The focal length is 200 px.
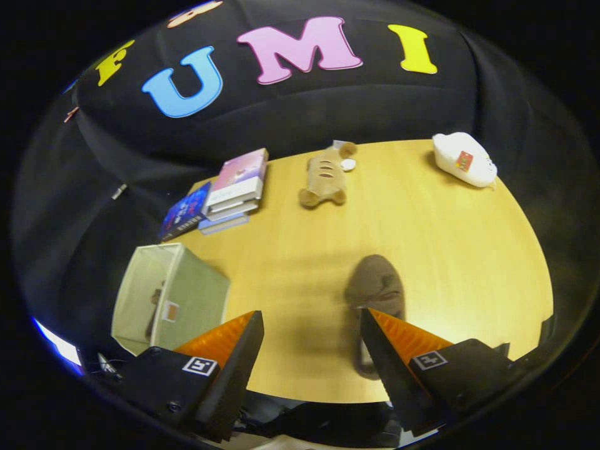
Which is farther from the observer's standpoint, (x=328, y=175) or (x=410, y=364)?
(x=328, y=175)

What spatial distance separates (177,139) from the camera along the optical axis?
722 millimetres

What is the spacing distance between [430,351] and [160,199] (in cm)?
133.1

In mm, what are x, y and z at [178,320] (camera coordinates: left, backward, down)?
(216, -275, 186)

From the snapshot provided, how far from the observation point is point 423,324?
25.5 centimetres

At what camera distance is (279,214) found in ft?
1.829

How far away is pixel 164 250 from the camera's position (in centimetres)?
36.9

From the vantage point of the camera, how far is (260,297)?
0.406m

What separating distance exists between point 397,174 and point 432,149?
0.713 ft

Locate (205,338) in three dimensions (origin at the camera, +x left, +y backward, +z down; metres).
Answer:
(0.057, -0.094, 0.076)

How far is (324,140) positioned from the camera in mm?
733

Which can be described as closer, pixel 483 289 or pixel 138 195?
pixel 483 289

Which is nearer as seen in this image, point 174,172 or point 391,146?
point 391,146

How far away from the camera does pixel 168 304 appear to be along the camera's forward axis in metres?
0.268

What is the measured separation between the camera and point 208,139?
0.740 meters

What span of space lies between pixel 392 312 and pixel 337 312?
11.8 cm

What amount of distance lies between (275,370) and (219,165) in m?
0.909
